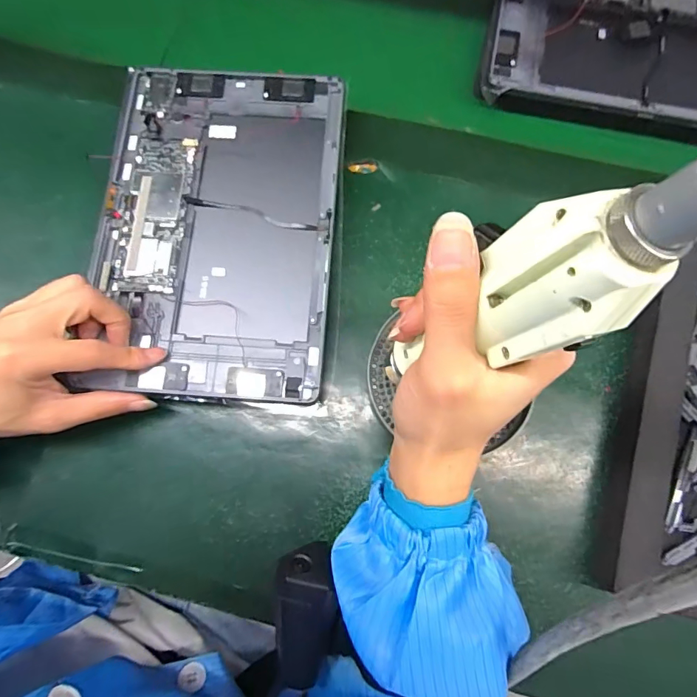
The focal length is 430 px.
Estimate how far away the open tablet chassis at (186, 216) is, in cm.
31.4
